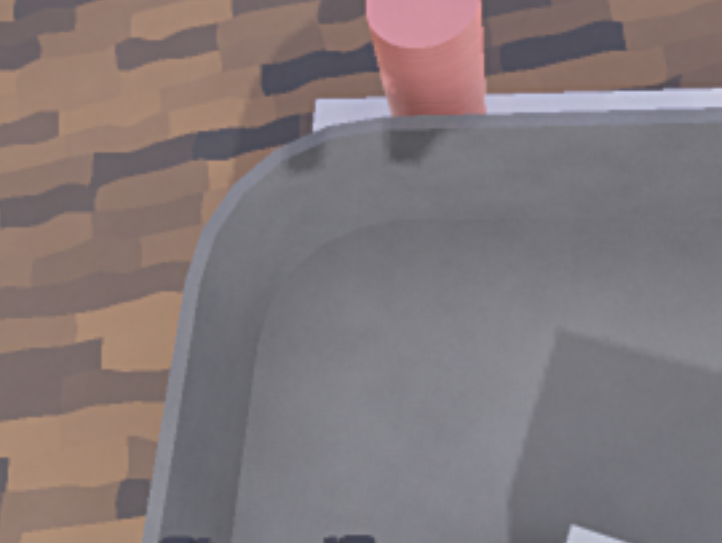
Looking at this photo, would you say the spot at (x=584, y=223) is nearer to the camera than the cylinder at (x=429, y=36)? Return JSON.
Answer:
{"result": false}
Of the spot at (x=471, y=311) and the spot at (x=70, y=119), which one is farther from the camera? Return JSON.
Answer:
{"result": "spot at (x=70, y=119)"}
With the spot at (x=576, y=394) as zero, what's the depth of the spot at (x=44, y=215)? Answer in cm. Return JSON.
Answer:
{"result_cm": 6.4}
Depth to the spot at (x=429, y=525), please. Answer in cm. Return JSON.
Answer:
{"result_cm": 24.4}
